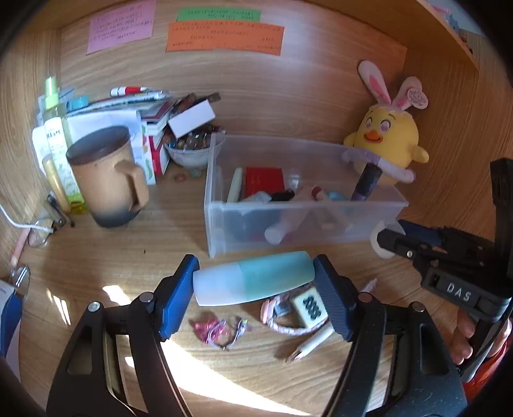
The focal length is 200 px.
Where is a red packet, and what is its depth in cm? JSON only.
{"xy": [268, 180], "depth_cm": 28.7}
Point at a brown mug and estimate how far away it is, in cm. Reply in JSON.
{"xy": [111, 183], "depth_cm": 17.7}
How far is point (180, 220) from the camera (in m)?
0.248
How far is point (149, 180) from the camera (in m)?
0.290
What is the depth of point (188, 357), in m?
0.127
